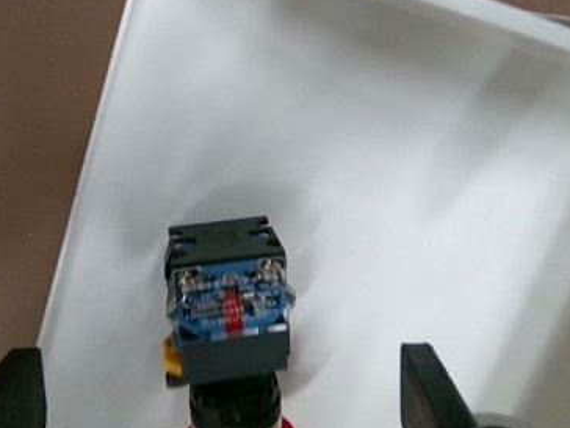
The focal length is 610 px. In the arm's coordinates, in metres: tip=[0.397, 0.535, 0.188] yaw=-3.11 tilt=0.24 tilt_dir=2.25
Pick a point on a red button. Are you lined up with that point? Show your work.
Red button: pixel (234, 330)
Spot straight below the gripper: (216, 318)
Error right in the picture ≈ 0.005 m
Error up in the picture ≈ -0.003 m
Picture right, in the arm's axes = (cos(yaw), sin(yaw)) = (cos(-3.11), sin(-3.11)) = (-1.000, -0.032)
Picture up, in the arm's axes = (-sin(yaw), cos(yaw)) = (0.032, -1.000)
Move = error right * picture right + error up * picture up = 0.005 * (-1.000, -0.032) + (-0.003) * (0.032, -1.000) = (-0.005, 0.003) m
Target = tip + move = (0.397, 0.535) + (-0.005, 0.003) = (0.392, 0.538) m
Length of the move = sqrt((-0.005)^2 + 0.003^2) = 0.006 m
Lined up (within 0.02 m)? 0.006 < 0.02, so yes
